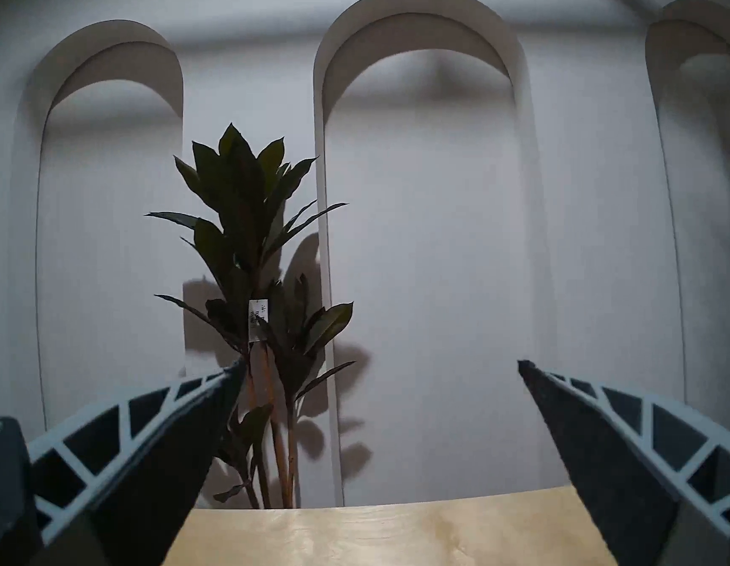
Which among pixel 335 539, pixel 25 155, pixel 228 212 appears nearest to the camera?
pixel 335 539

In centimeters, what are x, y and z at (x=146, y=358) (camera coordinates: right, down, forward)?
(-87.4, 30.5, 163.3)

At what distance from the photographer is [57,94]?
5.495ft

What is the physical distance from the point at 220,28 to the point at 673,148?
1.925 metres

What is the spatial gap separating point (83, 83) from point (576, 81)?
2.082 meters

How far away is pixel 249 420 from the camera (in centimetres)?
109.4

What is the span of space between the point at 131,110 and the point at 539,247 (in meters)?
1.761

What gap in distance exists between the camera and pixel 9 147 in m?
1.485

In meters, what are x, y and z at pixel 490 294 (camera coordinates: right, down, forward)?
(0.483, 0.050, 1.573)

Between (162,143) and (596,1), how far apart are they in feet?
6.087

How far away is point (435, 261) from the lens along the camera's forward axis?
5.209 ft

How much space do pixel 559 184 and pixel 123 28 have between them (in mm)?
1847

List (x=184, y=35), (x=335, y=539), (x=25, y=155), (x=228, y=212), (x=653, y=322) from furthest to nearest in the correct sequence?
(x=25, y=155) → (x=184, y=35) → (x=653, y=322) → (x=228, y=212) → (x=335, y=539)

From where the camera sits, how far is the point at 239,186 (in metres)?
1.127

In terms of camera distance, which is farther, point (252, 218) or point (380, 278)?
point (380, 278)

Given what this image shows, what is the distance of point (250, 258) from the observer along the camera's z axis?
1248 millimetres

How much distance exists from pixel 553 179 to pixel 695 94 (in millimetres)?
955

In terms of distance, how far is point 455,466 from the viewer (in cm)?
157.5

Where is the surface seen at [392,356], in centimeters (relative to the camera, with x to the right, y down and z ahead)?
(10.2, 28.5, 159.6)

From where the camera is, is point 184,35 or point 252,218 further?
point 184,35

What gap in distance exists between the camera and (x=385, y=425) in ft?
5.235

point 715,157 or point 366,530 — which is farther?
point 715,157

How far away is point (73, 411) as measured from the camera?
5.443 ft
